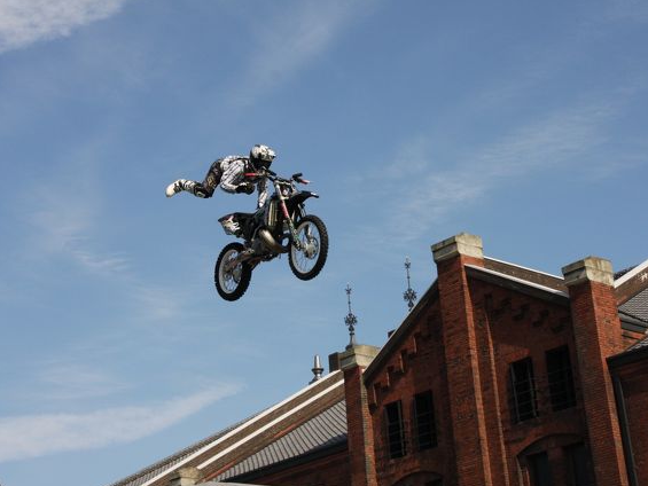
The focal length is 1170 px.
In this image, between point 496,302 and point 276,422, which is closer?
point 496,302

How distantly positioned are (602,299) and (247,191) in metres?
17.3

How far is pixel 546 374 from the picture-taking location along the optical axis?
32413mm

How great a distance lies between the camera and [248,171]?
16605mm

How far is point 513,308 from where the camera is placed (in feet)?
111

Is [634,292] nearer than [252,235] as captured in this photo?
No

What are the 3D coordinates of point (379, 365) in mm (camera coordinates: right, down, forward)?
(1752, 3888, 37325)

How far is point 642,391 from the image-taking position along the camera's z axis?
3010 centimetres

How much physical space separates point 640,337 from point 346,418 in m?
10.8

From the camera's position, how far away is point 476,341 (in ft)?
113

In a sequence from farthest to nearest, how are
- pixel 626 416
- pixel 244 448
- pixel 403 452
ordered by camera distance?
1. pixel 244 448
2. pixel 403 452
3. pixel 626 416

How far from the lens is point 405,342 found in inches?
1447

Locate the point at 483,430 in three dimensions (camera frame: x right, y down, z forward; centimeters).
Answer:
(454, 534, 3339)

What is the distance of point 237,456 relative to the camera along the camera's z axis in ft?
141

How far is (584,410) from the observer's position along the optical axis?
31.1 m

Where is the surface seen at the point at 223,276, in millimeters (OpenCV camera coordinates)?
(-1589, 533, 18482)

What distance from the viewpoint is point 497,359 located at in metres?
33.9

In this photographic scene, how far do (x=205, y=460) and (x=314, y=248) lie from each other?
2933 centimetres

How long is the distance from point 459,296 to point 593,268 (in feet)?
15.8

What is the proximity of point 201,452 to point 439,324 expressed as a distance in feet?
41.9

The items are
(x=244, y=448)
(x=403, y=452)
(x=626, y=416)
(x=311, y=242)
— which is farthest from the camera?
(x=244, y=448)

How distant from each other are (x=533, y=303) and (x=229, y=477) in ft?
46.3

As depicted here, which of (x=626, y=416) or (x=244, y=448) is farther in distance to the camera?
(x=244, y=448)
